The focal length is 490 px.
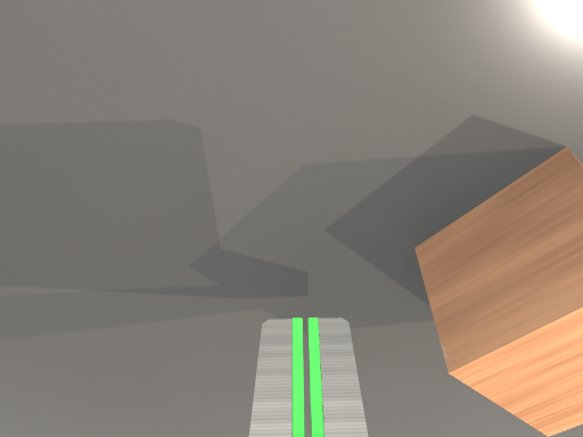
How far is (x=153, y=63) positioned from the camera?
0.231 feet

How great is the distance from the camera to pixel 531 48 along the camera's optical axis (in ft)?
0.226

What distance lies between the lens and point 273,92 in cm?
7.3

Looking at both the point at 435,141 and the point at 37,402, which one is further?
the point at 37,402

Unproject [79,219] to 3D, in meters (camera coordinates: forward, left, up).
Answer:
(0.089, 0.038, 0.000)

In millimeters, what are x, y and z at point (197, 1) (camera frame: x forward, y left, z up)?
(65, 12, 29)

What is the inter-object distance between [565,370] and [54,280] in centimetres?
9.3

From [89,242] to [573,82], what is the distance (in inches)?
3.37

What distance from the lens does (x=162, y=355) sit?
0.117 metres

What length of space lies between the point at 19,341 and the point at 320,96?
9.1 cm

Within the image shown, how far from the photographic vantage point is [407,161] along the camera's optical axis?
0.266 feet

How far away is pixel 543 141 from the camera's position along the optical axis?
7.9cm

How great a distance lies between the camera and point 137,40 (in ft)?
0.224

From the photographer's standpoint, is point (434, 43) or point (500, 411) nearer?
point (434, 43)

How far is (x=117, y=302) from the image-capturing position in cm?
10.4

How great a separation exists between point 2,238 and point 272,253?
0.166 ft

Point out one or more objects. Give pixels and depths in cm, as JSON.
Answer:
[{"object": "block", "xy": [516, 295], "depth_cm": 7.2}]

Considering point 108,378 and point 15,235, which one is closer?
point 15,235
